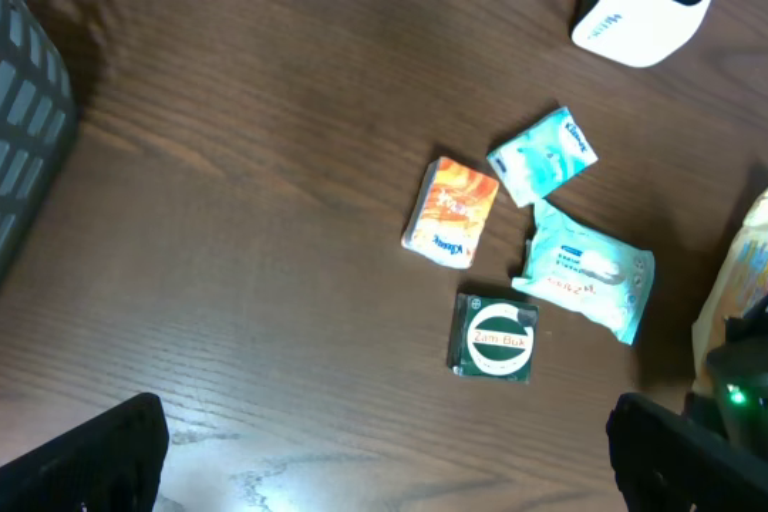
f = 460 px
Side to side, the width of the green box near x=495, y=322 is about 6.6 centimetres.
A gripper closing on the orange packet near x=441, y=236 needs an opening of about 5.5 centimetres.
